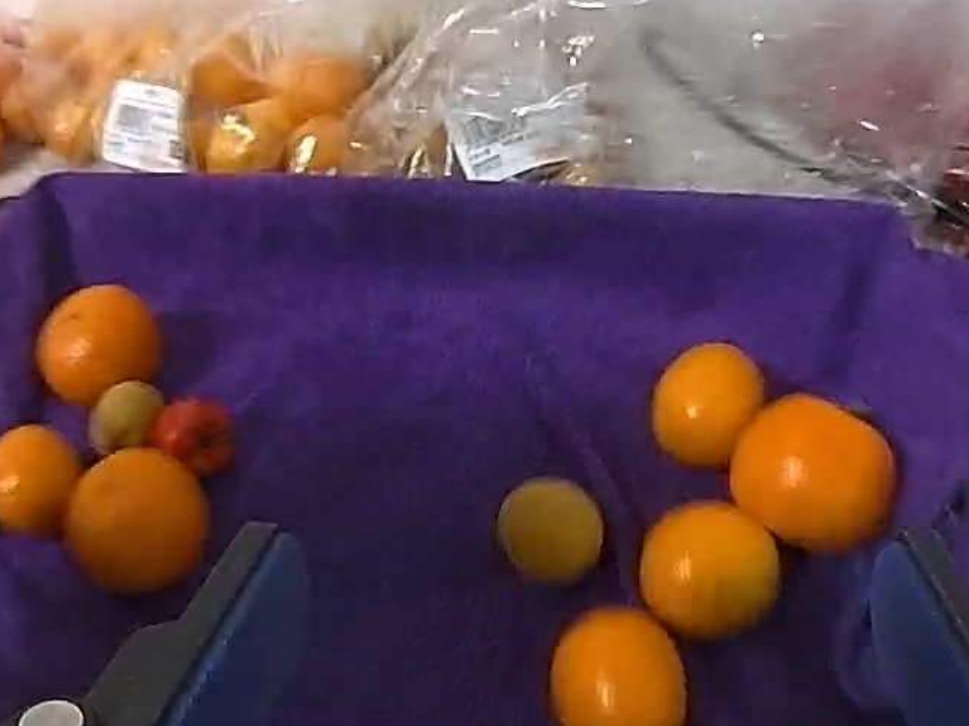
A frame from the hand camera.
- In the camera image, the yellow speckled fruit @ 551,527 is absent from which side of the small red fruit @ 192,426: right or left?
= left
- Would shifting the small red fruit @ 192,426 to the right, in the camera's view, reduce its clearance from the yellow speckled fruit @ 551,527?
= yes
